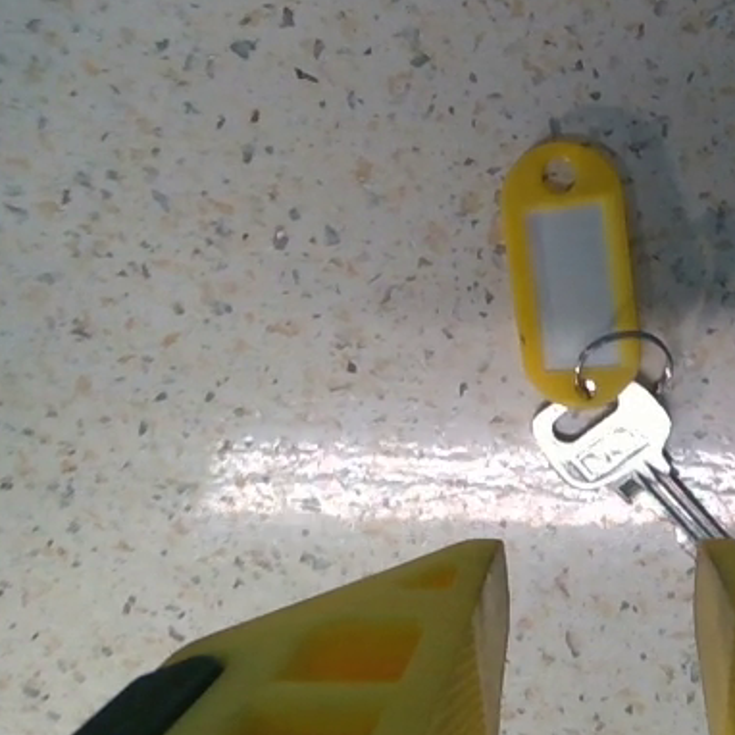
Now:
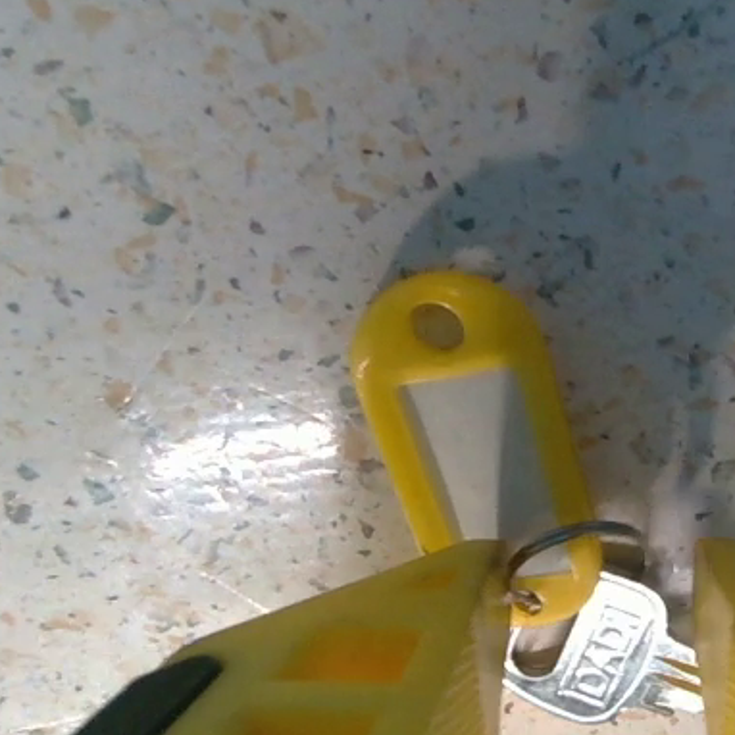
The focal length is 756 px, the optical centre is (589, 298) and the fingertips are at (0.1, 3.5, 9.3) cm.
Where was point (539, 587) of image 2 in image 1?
[596, 376]
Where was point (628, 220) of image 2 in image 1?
[692, 109]
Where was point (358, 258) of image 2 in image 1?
[527, 106]
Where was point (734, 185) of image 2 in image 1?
out of view
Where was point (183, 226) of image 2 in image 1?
[432, 69]
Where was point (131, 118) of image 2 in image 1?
[421, 2]
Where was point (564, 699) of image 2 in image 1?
[570, 464]
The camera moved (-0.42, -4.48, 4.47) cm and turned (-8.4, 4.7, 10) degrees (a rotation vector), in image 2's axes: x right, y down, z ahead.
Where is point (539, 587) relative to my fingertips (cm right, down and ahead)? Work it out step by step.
Match in image 1: (596, 376)
Lens distortion: small
With the camera's turn undone = (596, 376) rotated by (8.4, -4.7, -10) degrees = (538, 268)
Parallax in y = 268 - 587 = -319 px
Pixels from centre = 268 - 298 = -30 px
Depth = (focal length * move down - pixels from centre * move ahead) / parallax = (756 * (-4.48) - (-30) * 4.47) / (-319) = (-3386.88 - (-134.1)) / (-319) = -3252.78 / (-319) = 10.2 cm
Right of the camera = (x - centre x) * depth / focal length = (539 - 589) * 10.2 / 756 = -0.7 cm
Down from the camera = (y - centre y) * depth / focal length = (587 - 298) * 10.2 / 756 = 3.9 cm
From the fingertips = (right, down, depth) - fingertips = (-0.7, 3.9, 10.2) - (0.1, 3.5, 9.3) = (-0.8, 0.4, 0.9) cm
Between the fingers? maybe
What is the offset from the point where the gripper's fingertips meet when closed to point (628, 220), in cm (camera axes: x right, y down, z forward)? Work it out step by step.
Match in image 1: (692, 109)
Lens distortion: small
With the camera's turn undone = (692, 109) rotated by (8.4, -4.7, -10) degrees = (587, -23)
Parallax in y = -23 - 220 = -243 px
Pixels from centre = -23 - 298 = -321 px
Depth = (focal length * move down - pixels from centre * move ahead) / parallax = (756 * (-4.48) - (-321) * 4.47) / (-243) = (-3386.88 - (-1434.87)) / (-243) = -1952.01 / (-243) = 8.0 cm
Right of the camera = (x - centre x) * depth / focal length = (628 - 589) * 8.0 / 756 = 0.4 cm
Down from the camera = (y - centre y) * depth / focal length = (220 - 298) * 8.0 / 756 = -0.8 cm
From the fingertips = (right, down, depth) - fingertips = (0.4, -0.8, 8.0) - (0.1, 3.5, 9.3) = (0.3, -4.3, -1.3) cm
Between the fingers? no
